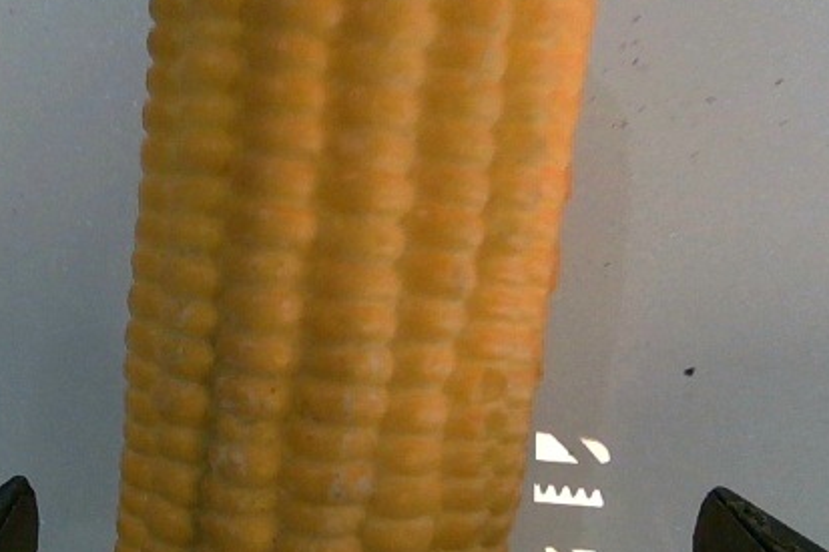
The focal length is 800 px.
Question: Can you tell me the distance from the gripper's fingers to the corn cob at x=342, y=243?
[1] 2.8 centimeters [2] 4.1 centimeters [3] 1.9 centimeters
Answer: 2

